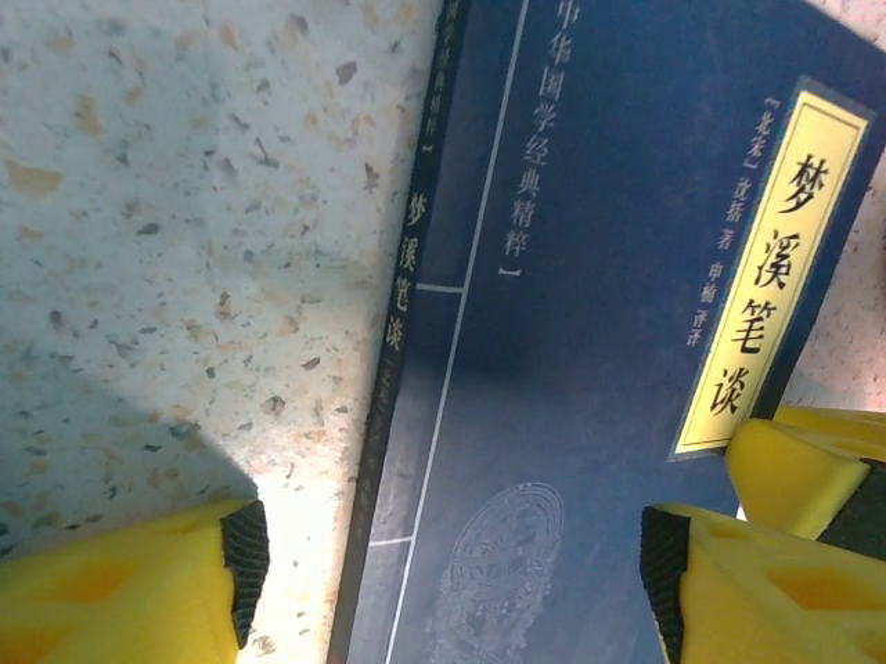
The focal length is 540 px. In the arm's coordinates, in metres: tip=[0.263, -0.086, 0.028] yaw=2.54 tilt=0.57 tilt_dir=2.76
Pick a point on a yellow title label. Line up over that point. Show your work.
Yellow title label: pixel (774, 277)
Where the gripper would land: (416, 492)
Offset right in the image ≈ 0.102 m
Offset up in the image ≈ 0.029 m
Image right, in the arm's axes = (cos(yaw), sin(yaw)) = (cos(2.54), sin(2.54)) = (-0.824, 0.566)
Image up, in the arm's axes = (-sin(yaw), cos(yaw)) = (-0.566, -0.824)
Move = offset right × image right + offset up × image up = 0.102 × (-0.824, 0.566) + 0.029 × (-0.566, -0.824) = (-0.100, 0.034) m
Target = tip + move = (0.263, -0.086) + (-0.100, 0.034) = (0.163, -0.052) m
Distance to move = √((-0.100)² + 0.034²) = 0.106 m
Lined up already (within 0.02 m)? 0.106 ≥ 0.02, so no
